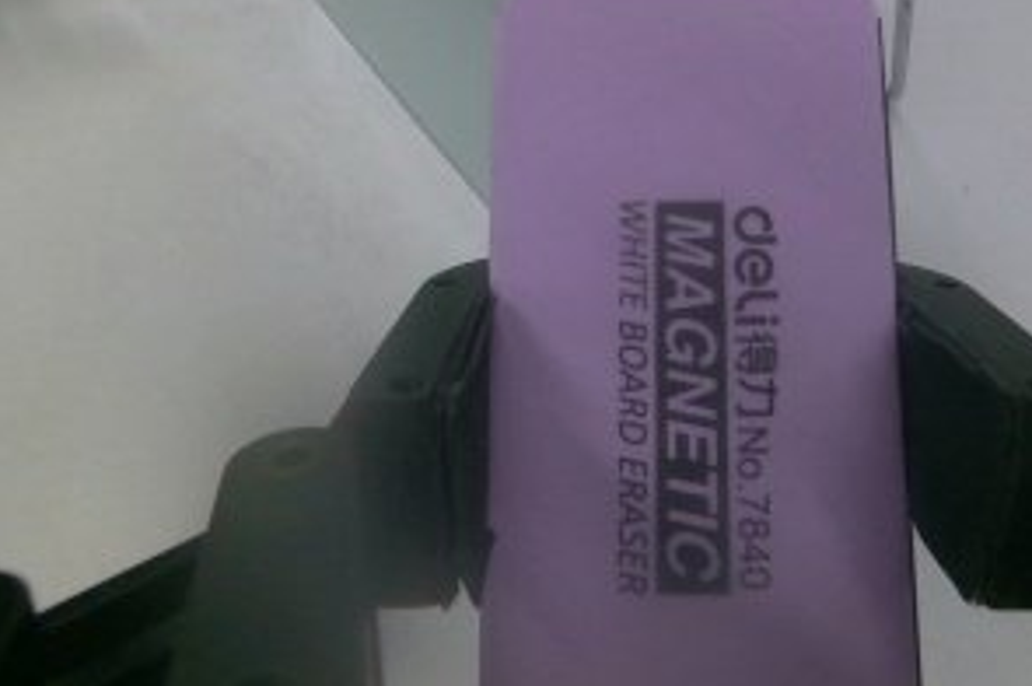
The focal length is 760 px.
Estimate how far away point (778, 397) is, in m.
0.09
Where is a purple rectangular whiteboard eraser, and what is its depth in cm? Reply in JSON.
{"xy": [704, 551], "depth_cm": 8.6}
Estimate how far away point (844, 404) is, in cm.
8.5
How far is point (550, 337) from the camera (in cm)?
8.9
